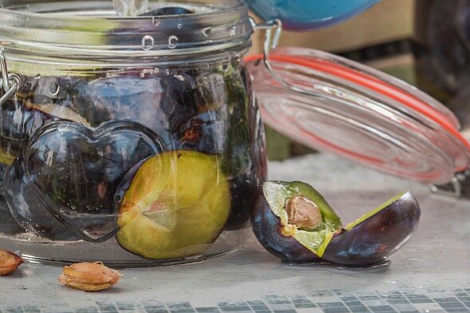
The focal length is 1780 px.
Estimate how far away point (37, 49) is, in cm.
67.1
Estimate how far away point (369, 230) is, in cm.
67.5
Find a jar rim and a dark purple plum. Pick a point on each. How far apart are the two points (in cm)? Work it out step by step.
Jar rim: pixel (113, 30), depth ≈ 66.4 cm
Dark purple plum: pixel (322, 228), depth ≈ 68.8 cm
Gap in the image plane ≈ 10.9 cm
Depth gap = 68.8 − 66.4 = 2.4 cm
Straight-line distance = √(gap in the image plane² + depth gap²) = √(10.9² + 2.4²) = 11.2 cm
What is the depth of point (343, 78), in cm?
73.4
